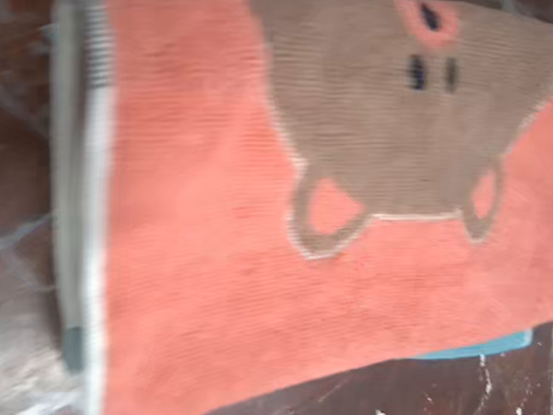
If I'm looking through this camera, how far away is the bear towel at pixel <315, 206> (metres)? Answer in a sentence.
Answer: From the lens, the bear towel at pixel <315, 206> is about 0.171 m away.
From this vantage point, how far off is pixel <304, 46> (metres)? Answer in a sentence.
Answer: The distance between the camera and pixel <304, 46> comes out to 0.151 m.
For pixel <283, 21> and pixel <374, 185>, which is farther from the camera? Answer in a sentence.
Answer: In this photo, of pixel <283, 21> and pixel <374, 185>, the more distant one is pixel <374, 185>.
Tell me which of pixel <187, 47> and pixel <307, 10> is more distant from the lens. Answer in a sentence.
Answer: Between pixel <187, 47> and pixel <307, 10>, the one lying at greater depth is pixel <307, 10>.
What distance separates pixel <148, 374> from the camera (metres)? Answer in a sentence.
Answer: The camera depth at pixel <148, 374> is 0.148 m.
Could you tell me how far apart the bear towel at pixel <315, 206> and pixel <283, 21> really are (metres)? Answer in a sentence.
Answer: distance from the bear towel at pixel <315, 206> to pixel <283, 21> is roughly 0.057 m
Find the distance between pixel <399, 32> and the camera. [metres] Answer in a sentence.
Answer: Seen from the camera, pixel <399, 32> lies at a depth of 0.178 m.
